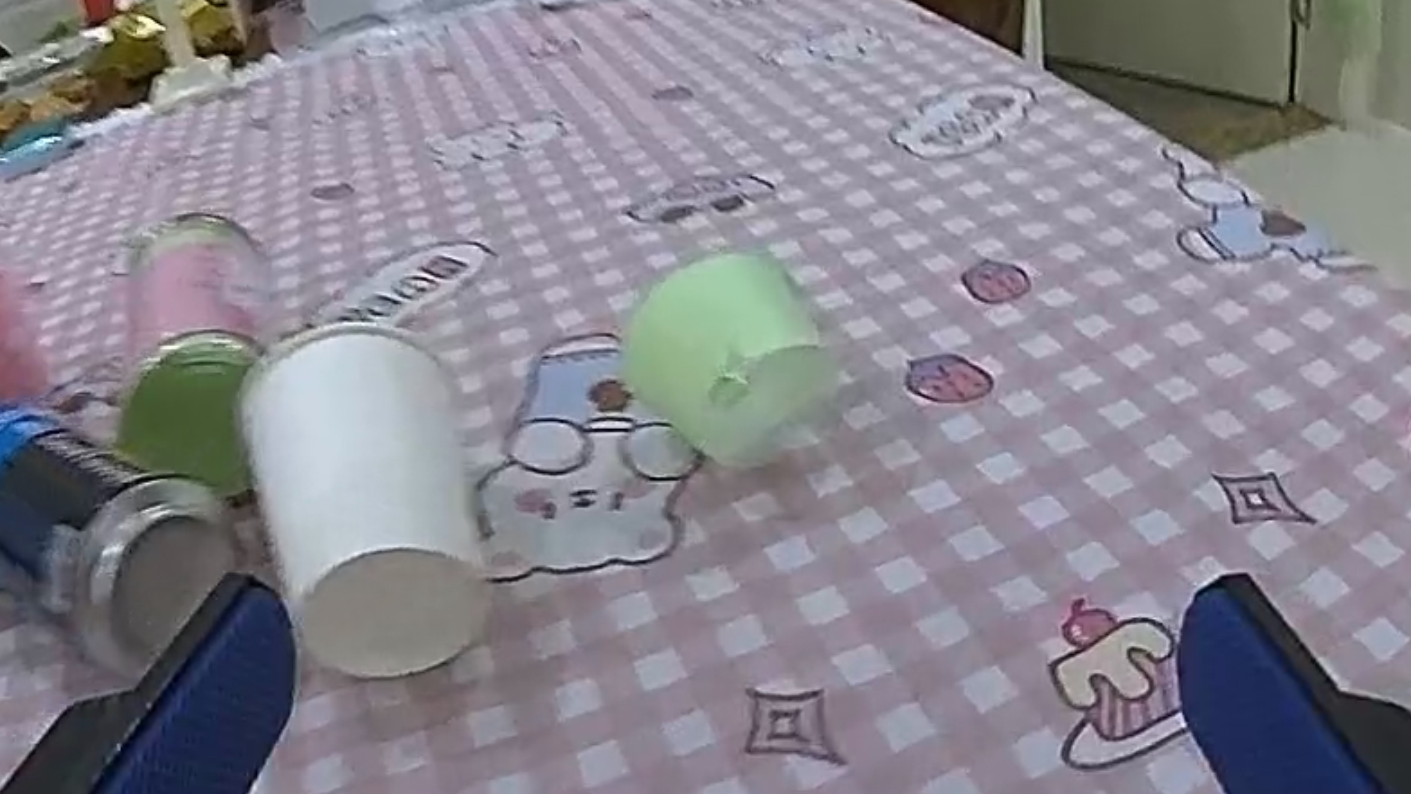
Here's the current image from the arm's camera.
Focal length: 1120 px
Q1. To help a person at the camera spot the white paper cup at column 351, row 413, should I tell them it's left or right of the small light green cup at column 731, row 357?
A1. Left

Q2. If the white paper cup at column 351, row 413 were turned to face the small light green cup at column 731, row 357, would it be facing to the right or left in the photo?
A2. Right

